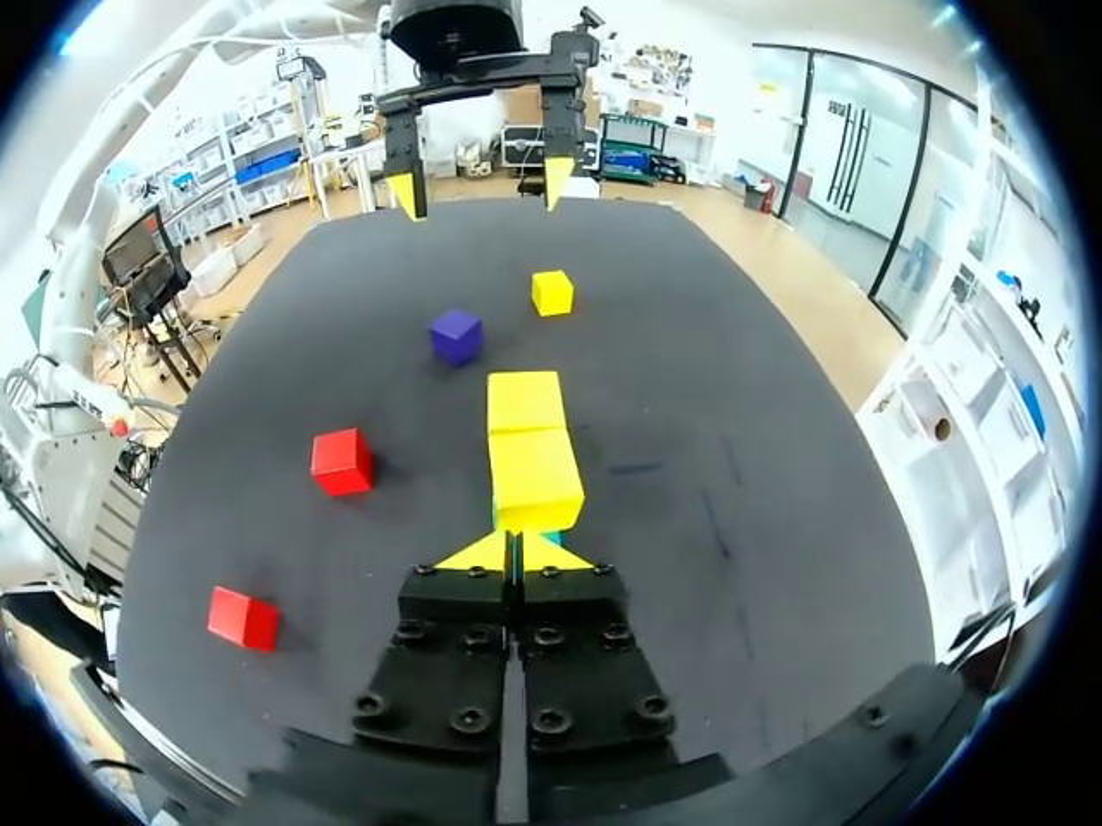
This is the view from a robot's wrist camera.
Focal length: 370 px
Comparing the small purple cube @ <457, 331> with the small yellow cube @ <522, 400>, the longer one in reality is the small purple cube.
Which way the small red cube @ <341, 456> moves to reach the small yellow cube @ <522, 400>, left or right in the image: right.
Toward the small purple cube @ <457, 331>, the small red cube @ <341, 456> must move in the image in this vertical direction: up.
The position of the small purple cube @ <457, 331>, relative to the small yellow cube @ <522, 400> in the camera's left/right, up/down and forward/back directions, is 2.0 inches to the left, 2.1 inches up and 4.9 inches forward.
